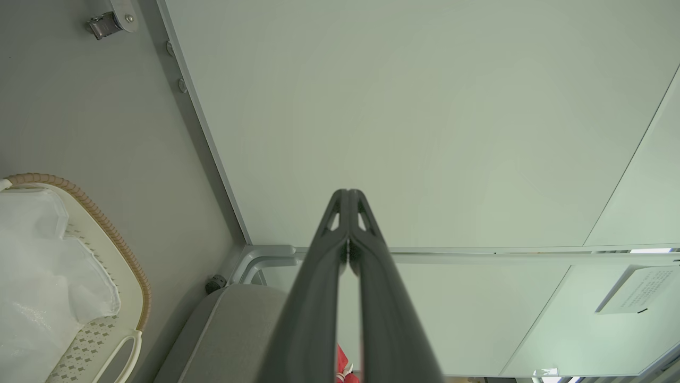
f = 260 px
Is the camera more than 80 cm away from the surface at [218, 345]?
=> No.
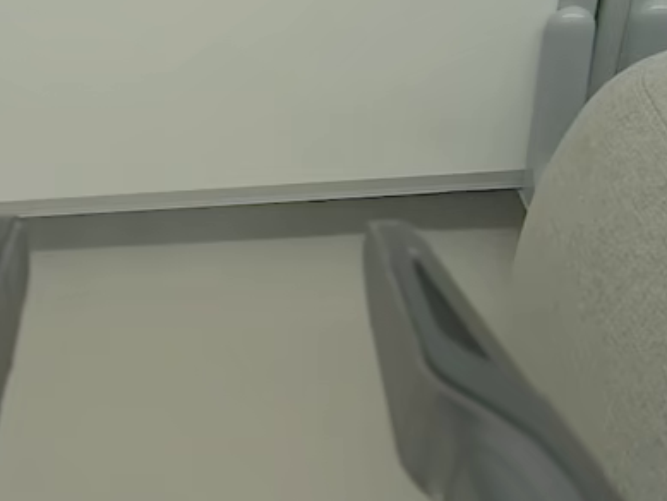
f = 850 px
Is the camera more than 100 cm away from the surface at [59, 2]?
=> No.
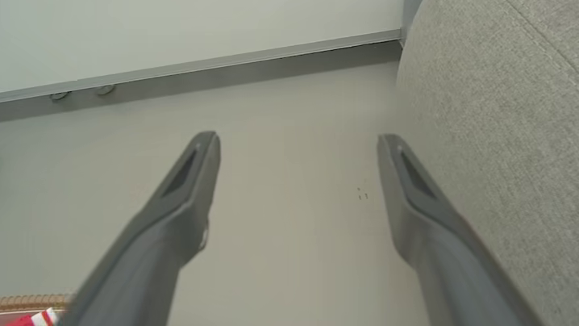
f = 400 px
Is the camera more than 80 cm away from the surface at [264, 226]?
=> No.
